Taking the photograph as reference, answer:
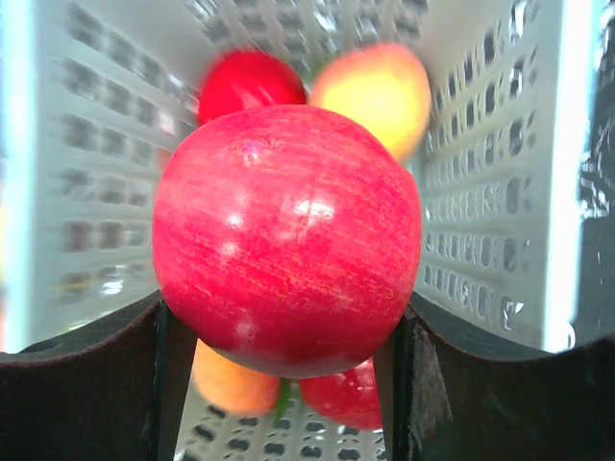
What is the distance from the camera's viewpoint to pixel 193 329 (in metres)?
0.096

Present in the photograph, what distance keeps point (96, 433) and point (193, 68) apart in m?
0.191

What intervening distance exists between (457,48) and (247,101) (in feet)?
0.370

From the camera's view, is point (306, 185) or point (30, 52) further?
point (30, 52)

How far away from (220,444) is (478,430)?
0.638 feet

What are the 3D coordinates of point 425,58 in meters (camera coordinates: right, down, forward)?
(0.063, -0.094, 0.201)

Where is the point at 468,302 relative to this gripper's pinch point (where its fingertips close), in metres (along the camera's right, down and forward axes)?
(0.086, 0.016, 0.033)

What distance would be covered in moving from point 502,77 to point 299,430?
0.715 feet

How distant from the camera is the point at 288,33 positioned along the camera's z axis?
19.4 cm

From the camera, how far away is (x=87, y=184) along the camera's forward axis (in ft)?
0.498

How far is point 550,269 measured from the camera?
0.404 ft

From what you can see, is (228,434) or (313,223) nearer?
(313,223)

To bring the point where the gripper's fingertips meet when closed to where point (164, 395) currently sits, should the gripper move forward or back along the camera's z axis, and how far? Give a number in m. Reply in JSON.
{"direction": "back", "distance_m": 0.052}

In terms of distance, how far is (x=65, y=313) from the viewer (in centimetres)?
15.0

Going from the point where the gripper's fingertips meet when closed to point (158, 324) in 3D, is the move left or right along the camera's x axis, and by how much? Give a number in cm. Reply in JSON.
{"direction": "left", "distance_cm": 3.0}

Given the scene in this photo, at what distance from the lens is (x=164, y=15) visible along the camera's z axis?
165 millimetres

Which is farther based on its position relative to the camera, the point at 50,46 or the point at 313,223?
the point at 50,46

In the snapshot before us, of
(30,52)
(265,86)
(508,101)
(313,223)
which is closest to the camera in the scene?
(313,223)

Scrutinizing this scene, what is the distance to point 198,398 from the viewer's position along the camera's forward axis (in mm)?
240

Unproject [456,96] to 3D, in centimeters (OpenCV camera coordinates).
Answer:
(7.9, -7.3, 20.0)

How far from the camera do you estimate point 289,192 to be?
7.8 centimetres

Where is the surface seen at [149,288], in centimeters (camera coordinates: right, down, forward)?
(-8.7, 3.0, 20.7)

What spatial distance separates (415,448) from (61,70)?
16.6cm

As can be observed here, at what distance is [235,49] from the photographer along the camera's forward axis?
21.2 cm

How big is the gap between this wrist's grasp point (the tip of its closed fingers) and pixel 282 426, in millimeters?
136

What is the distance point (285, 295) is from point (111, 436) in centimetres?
4.3

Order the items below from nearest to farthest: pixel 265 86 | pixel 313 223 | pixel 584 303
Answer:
pixel 313 223, pixel 265 86, pixel 584 303
